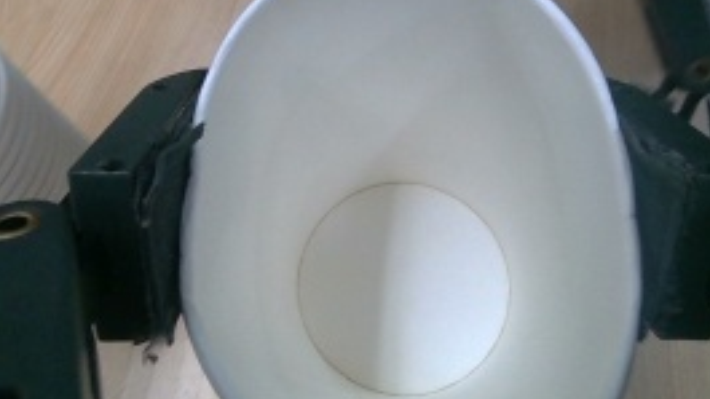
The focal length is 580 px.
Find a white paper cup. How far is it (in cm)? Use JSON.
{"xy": [411, 255], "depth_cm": 12.9}
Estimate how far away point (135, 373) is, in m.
0.226
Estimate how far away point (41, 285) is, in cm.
6.0
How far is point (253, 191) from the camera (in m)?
0.102
